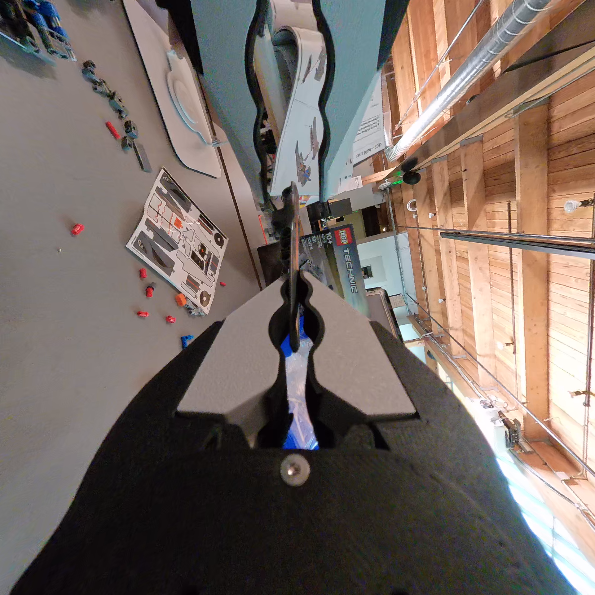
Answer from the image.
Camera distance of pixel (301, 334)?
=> 1.9 ft
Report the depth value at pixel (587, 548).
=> 8.9 ft
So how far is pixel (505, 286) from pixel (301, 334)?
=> 16.0 ft
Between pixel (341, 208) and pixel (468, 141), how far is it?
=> 7.0 ft
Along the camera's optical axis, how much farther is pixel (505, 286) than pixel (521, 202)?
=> 3.6 ft
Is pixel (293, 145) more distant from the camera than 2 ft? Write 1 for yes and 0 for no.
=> 0
